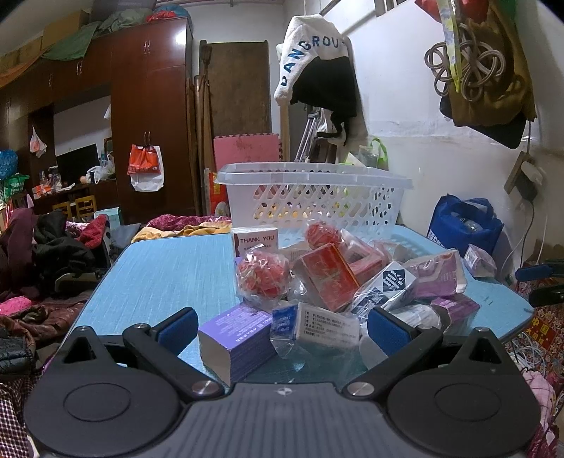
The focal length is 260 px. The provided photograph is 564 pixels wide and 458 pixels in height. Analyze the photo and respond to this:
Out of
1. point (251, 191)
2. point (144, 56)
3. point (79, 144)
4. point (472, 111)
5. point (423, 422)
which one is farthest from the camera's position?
point (79, 144)

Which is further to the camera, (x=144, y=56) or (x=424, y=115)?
(x=144, y=56)

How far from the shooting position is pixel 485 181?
0.620m

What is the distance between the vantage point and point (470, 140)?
2.104 ft

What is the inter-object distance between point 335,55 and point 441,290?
1.537m

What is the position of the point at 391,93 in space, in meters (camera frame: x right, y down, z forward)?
(0.505, -0.730, 0.979)

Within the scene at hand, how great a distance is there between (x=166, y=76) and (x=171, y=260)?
7.728ft

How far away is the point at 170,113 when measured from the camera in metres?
1.998

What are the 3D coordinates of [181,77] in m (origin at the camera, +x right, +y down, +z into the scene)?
(-0.927, -1.585, 1.877)

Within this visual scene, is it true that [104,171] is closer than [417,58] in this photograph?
No

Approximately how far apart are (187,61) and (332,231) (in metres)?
2.595

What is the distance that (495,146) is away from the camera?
0.546m

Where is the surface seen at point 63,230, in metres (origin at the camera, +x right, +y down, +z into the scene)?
(-0.905, -0.087, 0.802)

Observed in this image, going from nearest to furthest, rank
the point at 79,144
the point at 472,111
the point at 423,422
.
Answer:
the point at 423,422 < the point at 472,111 < the point at 79,144

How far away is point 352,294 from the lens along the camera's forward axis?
8.98 inches

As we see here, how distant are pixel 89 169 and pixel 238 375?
116.34 inches

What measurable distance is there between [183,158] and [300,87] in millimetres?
1432

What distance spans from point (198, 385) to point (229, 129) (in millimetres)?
2958

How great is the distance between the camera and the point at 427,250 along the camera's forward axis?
42.0 cm

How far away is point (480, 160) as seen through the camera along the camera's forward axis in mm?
624

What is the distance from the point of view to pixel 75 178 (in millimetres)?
2104

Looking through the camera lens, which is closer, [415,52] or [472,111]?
[472,111]

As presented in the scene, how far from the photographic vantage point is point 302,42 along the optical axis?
1.046m
